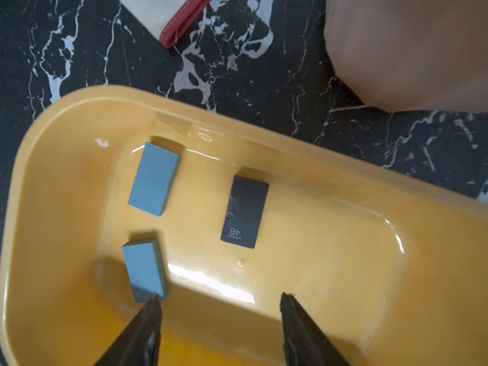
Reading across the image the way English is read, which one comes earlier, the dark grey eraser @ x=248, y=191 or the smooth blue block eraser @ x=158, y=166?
the smooth blue block eraser
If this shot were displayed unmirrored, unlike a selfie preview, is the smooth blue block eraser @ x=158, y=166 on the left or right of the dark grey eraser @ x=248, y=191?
left
